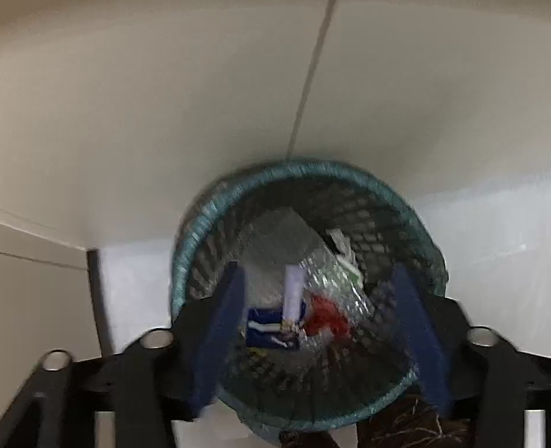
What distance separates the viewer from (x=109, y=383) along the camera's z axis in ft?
0.246

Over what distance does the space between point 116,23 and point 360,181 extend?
26.3 centimetres

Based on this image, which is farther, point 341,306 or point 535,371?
point 341,306

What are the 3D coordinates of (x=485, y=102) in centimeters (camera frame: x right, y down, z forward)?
(19.2, -11.0, 27.6)

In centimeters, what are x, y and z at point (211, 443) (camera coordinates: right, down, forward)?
(-17.5, 55.7, 78.2)

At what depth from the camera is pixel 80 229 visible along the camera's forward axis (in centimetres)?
50.3

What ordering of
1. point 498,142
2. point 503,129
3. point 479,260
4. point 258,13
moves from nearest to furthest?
point 258,13 → point 503,129 → point 498,142 → point 479,260

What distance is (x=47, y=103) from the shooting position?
178 millimetres

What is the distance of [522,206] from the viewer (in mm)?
907

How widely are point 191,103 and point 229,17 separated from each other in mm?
81

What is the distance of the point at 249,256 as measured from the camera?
18.36 inches

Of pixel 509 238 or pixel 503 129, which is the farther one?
pixel 509 238

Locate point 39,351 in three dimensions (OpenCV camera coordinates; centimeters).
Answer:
(-41.8, 23.2, 50.5)

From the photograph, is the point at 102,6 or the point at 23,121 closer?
the point at 102,6

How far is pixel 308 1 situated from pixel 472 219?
92.1 cm

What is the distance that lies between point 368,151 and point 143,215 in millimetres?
310

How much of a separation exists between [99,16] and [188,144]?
0.157 m

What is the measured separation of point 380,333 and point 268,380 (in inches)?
6.35

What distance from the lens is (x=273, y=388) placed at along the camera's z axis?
17.22 inches

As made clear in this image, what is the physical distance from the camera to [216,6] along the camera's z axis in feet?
0.455

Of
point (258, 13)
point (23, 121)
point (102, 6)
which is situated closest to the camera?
point (102, 6)

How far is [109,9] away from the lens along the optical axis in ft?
0.406

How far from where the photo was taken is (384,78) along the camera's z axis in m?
0.222
